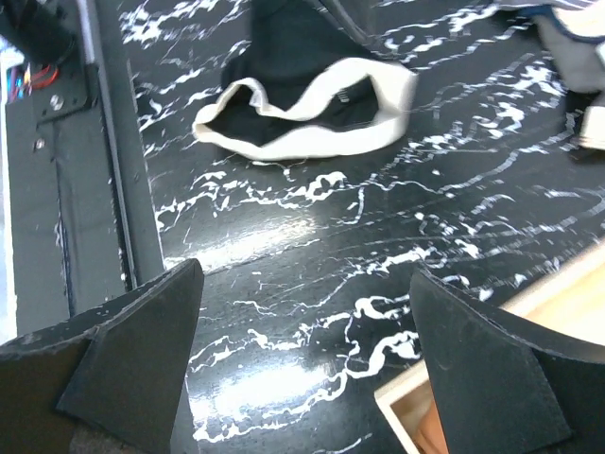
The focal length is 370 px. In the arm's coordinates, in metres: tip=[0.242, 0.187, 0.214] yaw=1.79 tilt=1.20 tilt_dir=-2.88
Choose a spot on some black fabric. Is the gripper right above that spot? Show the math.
Black fabric: at (297, 43)
Spot straight below the gripper: (329, 323)
Offset right in the picture ≈ -0.025 m
Offset up in the picture ≈ 0.284 m
Picture right, in the arm's axes = (cos(yaw), sin(yaw)) = (cos(1.79), sin(1.79)) = (-0.217, 0.976)
Picture up, in the arm's axes = (-sin(yaw), cos(yaw)) = (-0.976, -0.217)
Move = offset right * picture right + offset up * picture up = -0.025 * (-0.217, 0.976) + 0.284 * (-0.976, -0.217) = (-0.272, -0.086) m
Goal = tip + move = (0.242, 0.187) + (-0.272, -0.086) = (-0.030, 0.101) m
Length of the move = sqrt((-0.272)^2 + (-0.086)^2) = 0.285 m
Lined up (within 0.02 m)? 0.285 >= 0.02, so no
